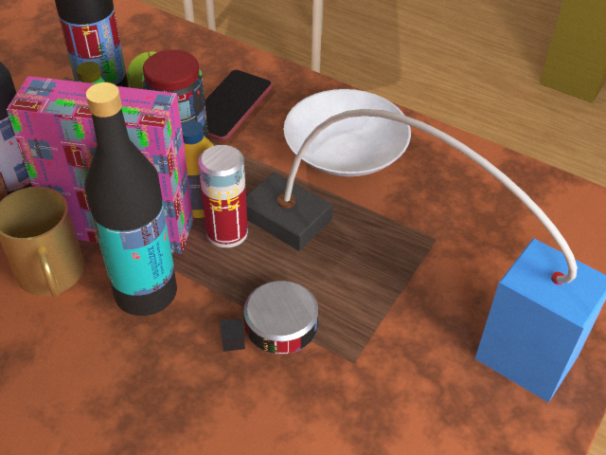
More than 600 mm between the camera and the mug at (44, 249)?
yes
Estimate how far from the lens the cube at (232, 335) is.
Its depth is about 900 mm.
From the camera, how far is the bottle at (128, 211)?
I'd say 816 mm.
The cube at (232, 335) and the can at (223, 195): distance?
Looks like 164 mm.
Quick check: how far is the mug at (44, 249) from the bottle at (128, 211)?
145 mm or so.
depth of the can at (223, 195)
943 mm or so.
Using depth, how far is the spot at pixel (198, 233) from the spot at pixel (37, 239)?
approx 213 mm
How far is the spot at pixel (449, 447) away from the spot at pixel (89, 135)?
Looks like 511 mm.
